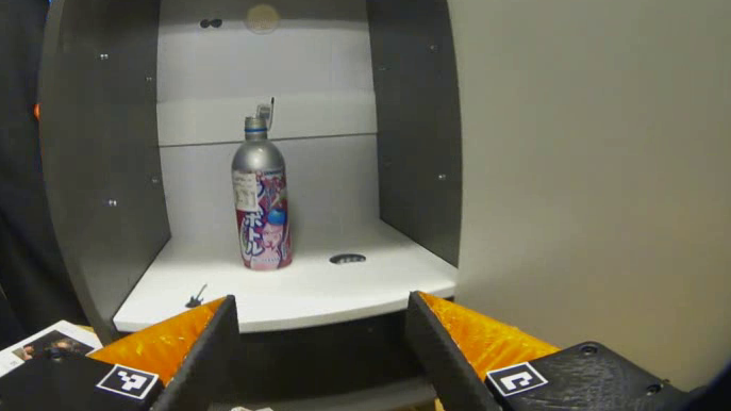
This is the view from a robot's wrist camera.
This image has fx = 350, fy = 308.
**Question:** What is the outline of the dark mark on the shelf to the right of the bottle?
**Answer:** A flattened oval

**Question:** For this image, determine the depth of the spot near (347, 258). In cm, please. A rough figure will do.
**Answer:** Looking through the camera, the spot near (347, 258) is about 41 cm away.

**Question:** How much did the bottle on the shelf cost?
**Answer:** The photo doesn't show what the bottle cost, so I can't tell.

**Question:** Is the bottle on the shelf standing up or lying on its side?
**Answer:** The bottle is standing upright.

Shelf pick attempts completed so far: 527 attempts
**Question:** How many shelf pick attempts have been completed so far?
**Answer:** So far, 527 attempts have been completed.

